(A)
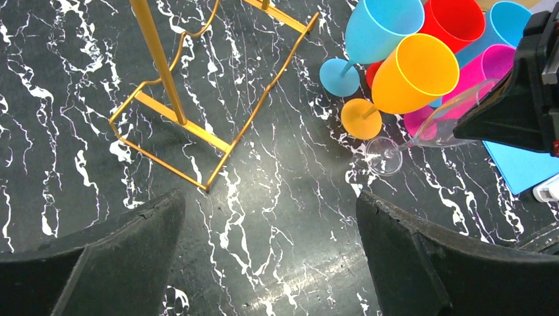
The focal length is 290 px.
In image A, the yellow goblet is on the right.
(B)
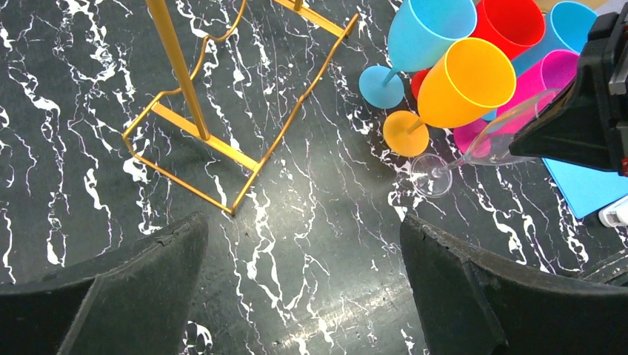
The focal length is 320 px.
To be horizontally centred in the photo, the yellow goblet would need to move left.
